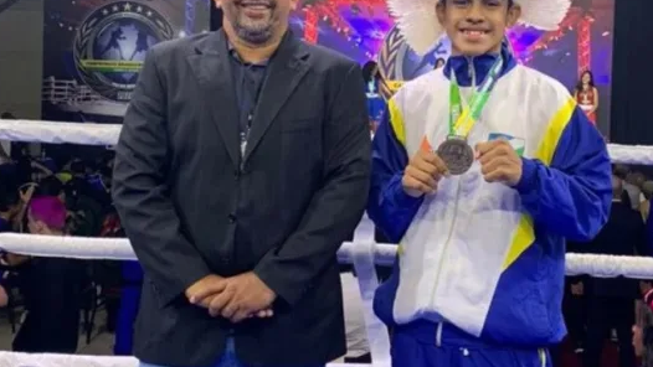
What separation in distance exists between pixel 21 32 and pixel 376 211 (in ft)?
34.3

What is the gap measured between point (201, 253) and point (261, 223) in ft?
0.39

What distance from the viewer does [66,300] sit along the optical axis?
3.96m

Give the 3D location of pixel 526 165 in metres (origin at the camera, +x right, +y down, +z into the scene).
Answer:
(0.35, -0.03, 1.79)

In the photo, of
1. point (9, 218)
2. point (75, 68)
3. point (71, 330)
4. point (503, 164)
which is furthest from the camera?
point (75, 68)

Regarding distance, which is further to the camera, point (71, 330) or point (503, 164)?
point (71, 330)

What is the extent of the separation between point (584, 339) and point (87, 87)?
724 centimetres

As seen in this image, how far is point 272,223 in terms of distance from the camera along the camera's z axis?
6.02ft

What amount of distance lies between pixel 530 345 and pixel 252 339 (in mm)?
505

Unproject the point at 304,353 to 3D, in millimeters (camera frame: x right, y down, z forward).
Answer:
(-39, 305, 1839)

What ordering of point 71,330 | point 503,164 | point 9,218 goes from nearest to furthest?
point 503,164 → point 71,330 → point 9,218

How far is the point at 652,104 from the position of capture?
1041 centimetres

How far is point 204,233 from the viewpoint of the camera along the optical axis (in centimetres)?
183

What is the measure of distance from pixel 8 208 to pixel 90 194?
2.45 ft

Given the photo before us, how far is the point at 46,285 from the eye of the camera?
12.8 feet

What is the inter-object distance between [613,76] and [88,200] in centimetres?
577

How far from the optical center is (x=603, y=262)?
2.29 metres

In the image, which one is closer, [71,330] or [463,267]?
[463,267]

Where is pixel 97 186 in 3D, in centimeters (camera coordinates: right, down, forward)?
(-173, 2, 784)

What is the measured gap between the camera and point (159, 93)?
6.20 feet

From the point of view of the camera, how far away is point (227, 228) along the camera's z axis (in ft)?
5.98

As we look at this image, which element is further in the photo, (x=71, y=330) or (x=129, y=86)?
(x=129, y=86)

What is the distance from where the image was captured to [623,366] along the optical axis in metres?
4.64
